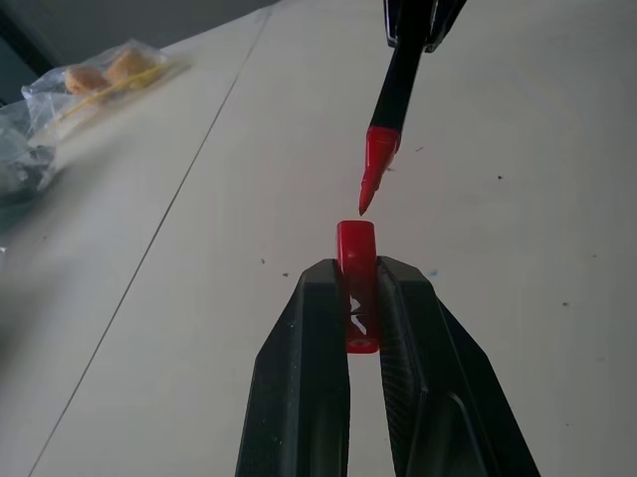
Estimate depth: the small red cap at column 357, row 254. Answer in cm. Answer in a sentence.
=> The camera is separated from the small red cap at column 357, row 254 by 9.7 cm.
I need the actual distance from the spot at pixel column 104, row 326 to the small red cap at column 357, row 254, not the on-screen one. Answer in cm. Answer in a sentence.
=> Measured point to point, the spot at pixel column 104, row 326 and the small red cap at column 357, row 254 are 19.2 cm apart.
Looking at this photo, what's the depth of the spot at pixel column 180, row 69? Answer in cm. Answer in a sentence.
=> From the lens, the spot at pixel column 180, row 69 is about 50.7 cm away.
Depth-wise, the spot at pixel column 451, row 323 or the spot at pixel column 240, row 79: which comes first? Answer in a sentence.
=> Depth-wise, of the spot at pixel column 451, row 323 and the spot at pixel column 240, row 79, the nearer is the spot at pixel column 451, row 323.
